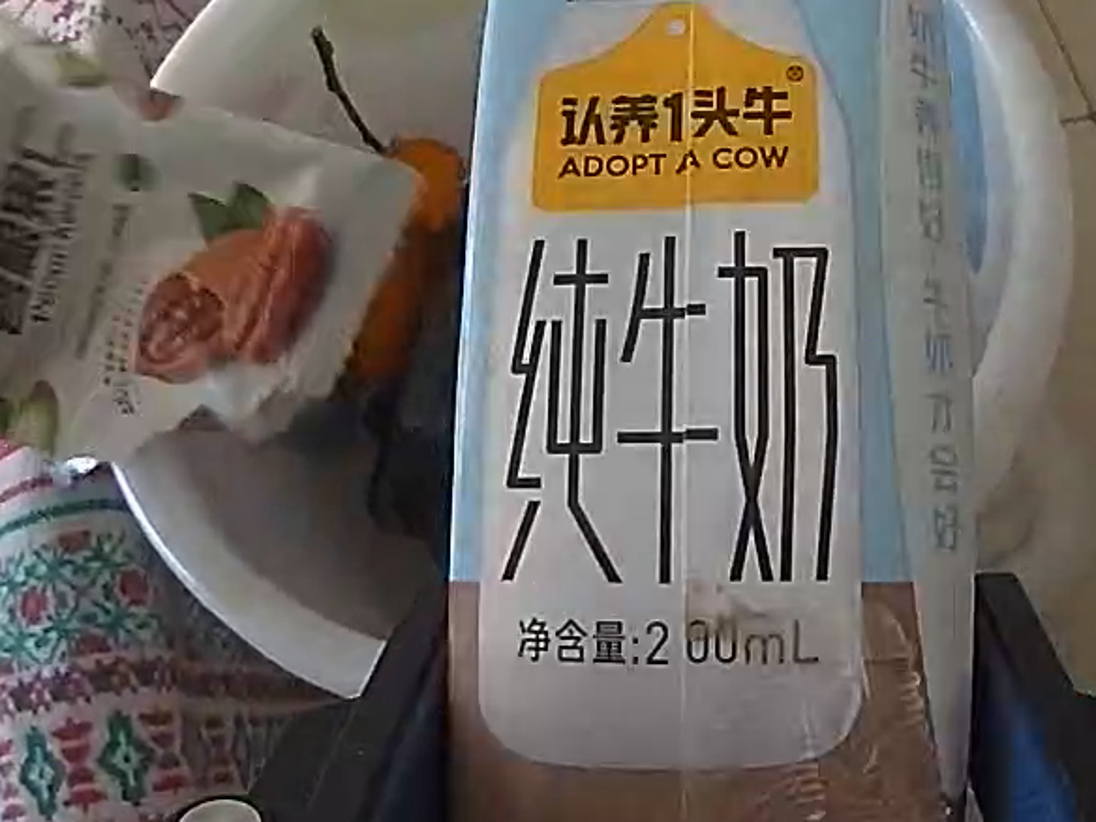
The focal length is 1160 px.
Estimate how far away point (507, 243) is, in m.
0.111
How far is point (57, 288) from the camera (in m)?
0.169
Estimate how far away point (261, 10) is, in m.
0.235
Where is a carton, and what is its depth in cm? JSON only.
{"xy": [717, 350], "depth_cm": 10.5}
